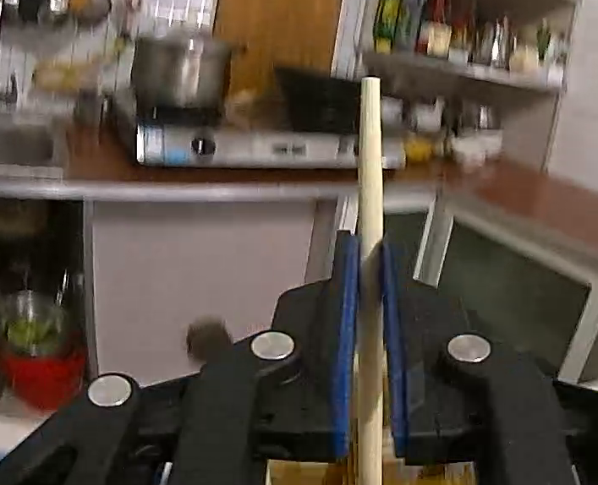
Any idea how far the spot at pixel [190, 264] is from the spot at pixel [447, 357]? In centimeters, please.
113.0 cm

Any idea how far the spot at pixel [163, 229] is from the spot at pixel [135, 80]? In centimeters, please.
35.7 cm

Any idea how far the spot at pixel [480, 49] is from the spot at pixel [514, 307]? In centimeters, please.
86.6 cm

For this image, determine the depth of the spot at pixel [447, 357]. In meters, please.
0.080 m

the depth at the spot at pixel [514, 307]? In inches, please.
47.8 in

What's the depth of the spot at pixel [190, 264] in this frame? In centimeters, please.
117.7 cm

